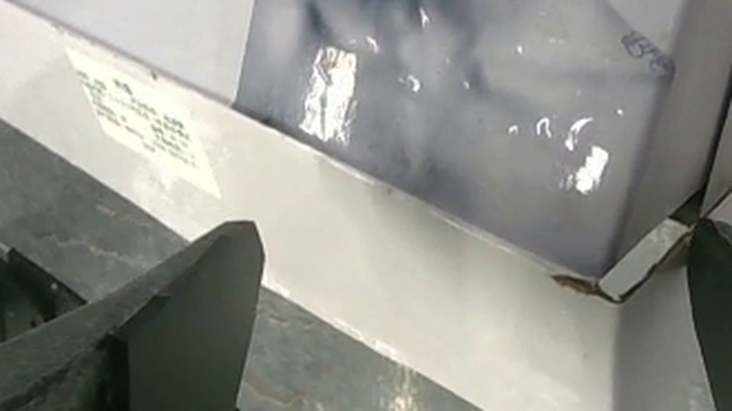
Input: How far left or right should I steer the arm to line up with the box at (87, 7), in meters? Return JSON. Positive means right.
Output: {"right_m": -0.092}
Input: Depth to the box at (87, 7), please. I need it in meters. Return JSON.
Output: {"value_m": 0.204}
